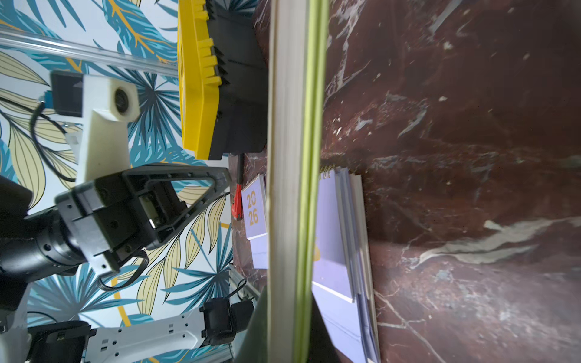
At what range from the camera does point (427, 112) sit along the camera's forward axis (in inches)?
7.37

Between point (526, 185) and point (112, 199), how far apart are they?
0.947 ft

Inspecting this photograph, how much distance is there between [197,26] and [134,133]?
0.50 metres

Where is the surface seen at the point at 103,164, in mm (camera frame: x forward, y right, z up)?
(173, -155, 11)

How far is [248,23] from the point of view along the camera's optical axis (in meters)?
0.55

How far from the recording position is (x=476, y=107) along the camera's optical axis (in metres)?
0.16

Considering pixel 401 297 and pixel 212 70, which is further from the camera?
pixel 212 70

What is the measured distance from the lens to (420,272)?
195 mm

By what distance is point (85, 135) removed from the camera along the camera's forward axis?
158 mm

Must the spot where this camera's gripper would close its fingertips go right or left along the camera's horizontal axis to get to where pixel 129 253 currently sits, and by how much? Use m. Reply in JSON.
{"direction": "left", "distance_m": 0.126}

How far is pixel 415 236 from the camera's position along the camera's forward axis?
0.651ft

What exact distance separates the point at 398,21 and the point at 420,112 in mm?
94

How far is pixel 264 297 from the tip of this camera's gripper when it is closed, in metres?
0.02

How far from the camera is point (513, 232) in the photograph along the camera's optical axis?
141 mm

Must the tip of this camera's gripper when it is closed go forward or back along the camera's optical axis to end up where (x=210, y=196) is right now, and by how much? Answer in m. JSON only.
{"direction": "forward", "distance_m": 0.092}

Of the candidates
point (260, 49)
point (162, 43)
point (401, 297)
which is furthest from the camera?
point (162, 43)

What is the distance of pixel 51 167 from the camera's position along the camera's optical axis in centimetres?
61.5

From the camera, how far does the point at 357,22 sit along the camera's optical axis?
0.25 meters

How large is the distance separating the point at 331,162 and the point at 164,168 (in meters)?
0.21

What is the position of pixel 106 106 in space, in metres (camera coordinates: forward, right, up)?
(0.157, -0.138, 0.052)

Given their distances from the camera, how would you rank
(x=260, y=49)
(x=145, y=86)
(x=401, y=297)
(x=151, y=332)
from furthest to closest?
1. (x=145, y=86)
2. (x=260, y=49)
3. (x=151, y=332)
4. (x=401, y=297)

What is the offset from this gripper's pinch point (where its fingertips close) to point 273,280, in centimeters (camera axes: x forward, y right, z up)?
(-4.3, -0.4, 2.6)

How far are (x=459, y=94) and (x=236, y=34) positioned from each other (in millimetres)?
482

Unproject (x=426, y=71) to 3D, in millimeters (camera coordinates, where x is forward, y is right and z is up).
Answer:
(187, 129, 92)

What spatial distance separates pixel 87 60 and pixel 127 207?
0.84 metres

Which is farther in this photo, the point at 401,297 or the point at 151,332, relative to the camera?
the point at 151,332

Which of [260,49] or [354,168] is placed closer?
[354,168]
